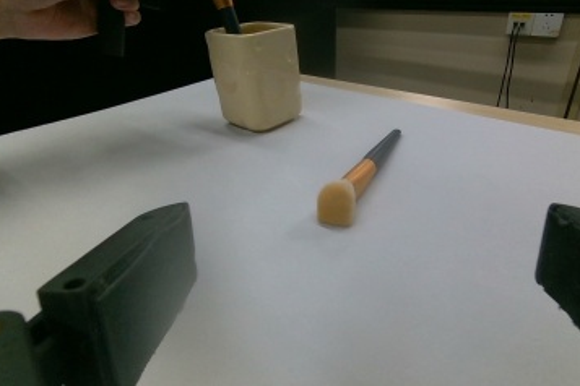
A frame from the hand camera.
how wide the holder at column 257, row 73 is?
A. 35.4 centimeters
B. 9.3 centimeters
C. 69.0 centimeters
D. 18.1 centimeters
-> B.
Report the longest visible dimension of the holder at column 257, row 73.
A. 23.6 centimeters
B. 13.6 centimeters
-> B.
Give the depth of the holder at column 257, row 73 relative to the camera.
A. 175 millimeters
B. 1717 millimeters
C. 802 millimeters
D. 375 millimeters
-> D.
